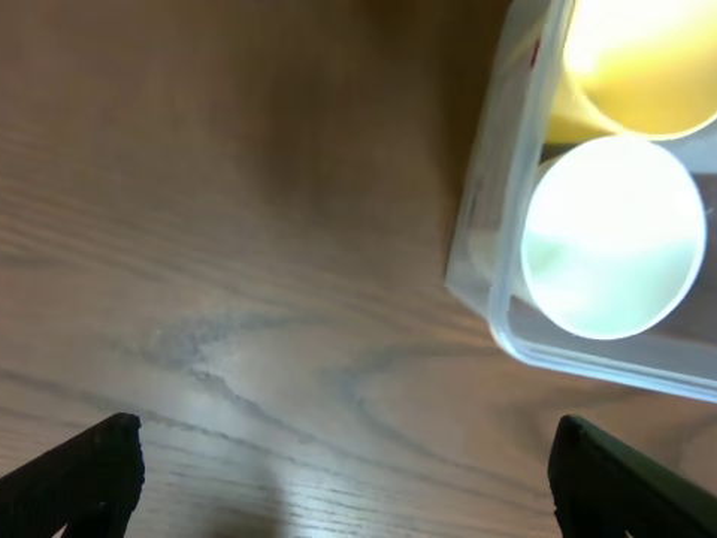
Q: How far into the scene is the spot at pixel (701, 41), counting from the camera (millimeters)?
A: About 210 millimeters
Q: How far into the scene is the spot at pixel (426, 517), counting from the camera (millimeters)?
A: About 286 millimeters
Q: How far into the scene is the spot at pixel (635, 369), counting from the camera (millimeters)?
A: About 184 millimeters
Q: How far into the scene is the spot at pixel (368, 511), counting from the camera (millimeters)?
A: About 281 millimeters
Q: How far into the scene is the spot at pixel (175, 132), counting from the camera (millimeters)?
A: About 246 millimeters
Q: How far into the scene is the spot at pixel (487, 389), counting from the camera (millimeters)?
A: About 283 millimeters
